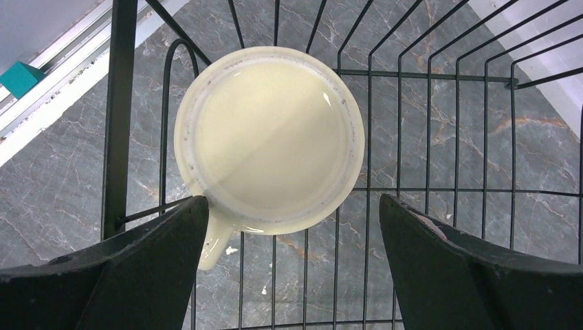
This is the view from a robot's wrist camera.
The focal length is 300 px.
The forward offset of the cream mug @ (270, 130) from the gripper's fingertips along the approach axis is 2.8cm.
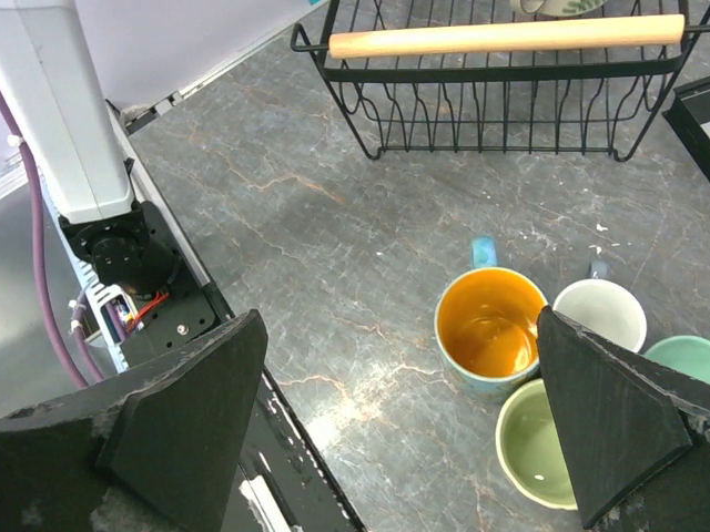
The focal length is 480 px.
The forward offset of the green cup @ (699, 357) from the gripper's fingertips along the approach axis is 10.1cm.
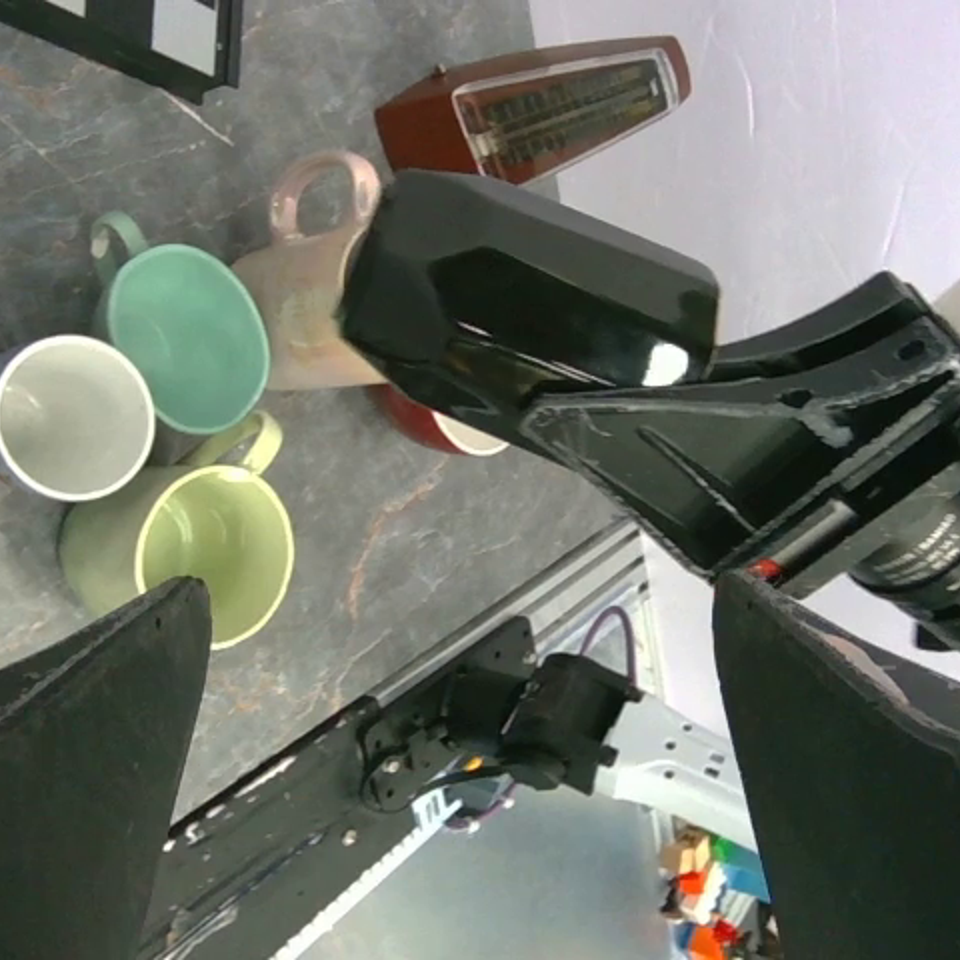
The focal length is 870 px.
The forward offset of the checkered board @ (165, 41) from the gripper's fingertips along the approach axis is 37.4cm.
